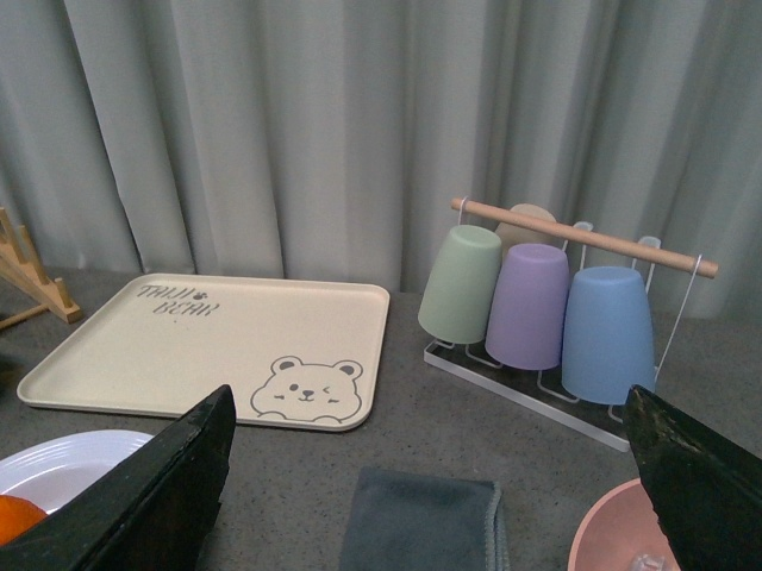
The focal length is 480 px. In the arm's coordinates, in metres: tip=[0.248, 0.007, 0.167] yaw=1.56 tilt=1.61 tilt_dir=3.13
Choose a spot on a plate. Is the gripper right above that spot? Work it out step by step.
Plate: at (72, 457)
Spot straight below the gripper: below the image
Gap right in the image ≈ -0.280 m
Gap up in the image ≈ 0.214 m
Image right, in the arm's axes = (cos(yaw), sin(yaw)) = (cos(1.56), sin(1.56)) = (0.011, 1.000)
Image up, in the arm's axes = (-sin(yaw), cos(yaw)) = (-1.000, 0.011)
Move = gap right × image right + gap up × image up = -0.280 × (0.011, 1.000) + 0.214 × (-1.000, 0.011) = (-0.217, -0.278) m
New position = tip + move = (0.248, 0.007) + (-0.217, -0.278) = (0.031, -0.271) m
Distance to move = √((-0.217)² + (-0.278)²) = 0.353 m
Lined up (within 0.02 m)? 0.353 ≥ 0.02, so no
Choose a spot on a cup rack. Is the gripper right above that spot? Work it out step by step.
Cup rack: at (524, 225)
Spot straight below the gripper: below the image
Gap right in the image ≈ 0.134 m
Gap up in the image ≈ 0.376 m
Image right, in the arm's axes = (cos(yaw), sin(yaw)) = (cos(1.56), sin(1.56)) = (0.011, 1.000)
Image up, in the arm's axes = (-sin(yaw), cos(yaw)) = (-1.000, 0.011)
Move = gap right × image right + gap up × image up = 0.134 × (0.011, 1.000) + 0.376 × (-1.000, 0.011) = (-0.375, 0.138) m
New position = tip + move = (0.248, 0.007) + (-0.375, 0.138) = (-0.127, 0.145) m
Distance to move = √((-0.375)² + 0.138²) = 0.400 m
Lined up (within 0.02 m)? 0.400 ≥ 0.02, so no
